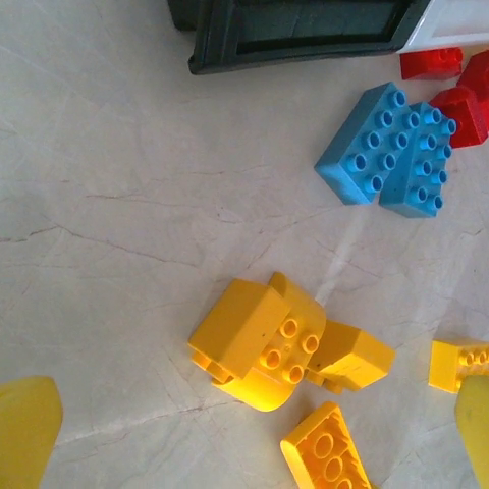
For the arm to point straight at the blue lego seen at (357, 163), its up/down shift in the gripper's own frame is 1.9 cm up.
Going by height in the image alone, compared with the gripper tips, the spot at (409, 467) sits lower.
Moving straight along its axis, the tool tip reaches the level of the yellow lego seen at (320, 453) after 6.7 cm.
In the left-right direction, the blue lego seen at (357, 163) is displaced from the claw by 5.3 cm right.
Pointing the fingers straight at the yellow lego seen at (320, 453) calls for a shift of 3.3 cm right and 11.1 cm down.
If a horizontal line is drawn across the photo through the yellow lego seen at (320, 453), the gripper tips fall above it.
